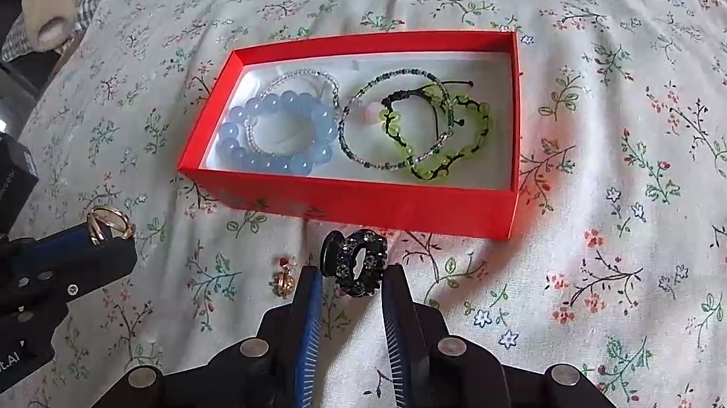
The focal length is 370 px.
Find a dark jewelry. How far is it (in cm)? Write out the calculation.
Location: (339, 249)
Edges: (319, 263), (387, 263)
Size in the image = 387 - 319 = 68 px
True size ≈ 2.3 cm
Distance from the camera = focal length × true size / size in the image = 370 × 2.3 / 68 = 12.5 cm
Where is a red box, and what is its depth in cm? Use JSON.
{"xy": [390, 205], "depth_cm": 17.0}
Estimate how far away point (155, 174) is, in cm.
27.0
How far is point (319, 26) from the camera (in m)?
0.294
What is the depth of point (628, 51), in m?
0.205
